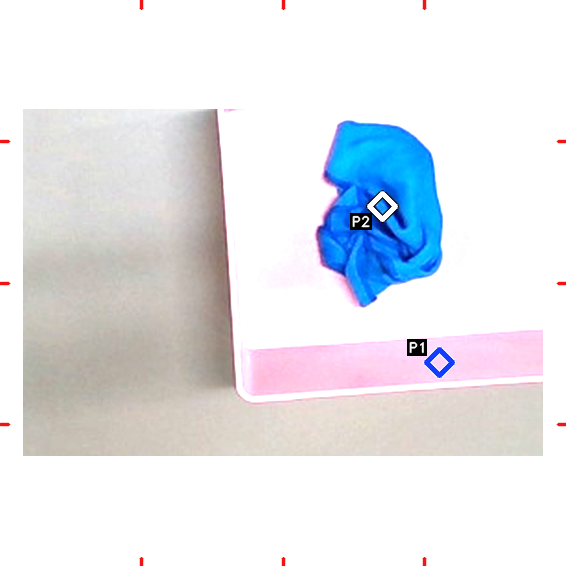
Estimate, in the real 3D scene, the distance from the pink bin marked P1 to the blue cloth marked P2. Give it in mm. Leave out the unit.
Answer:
137
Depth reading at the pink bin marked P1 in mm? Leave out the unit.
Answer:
593
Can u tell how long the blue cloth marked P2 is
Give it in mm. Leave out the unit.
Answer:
143
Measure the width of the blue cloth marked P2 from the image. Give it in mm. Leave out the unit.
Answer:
94
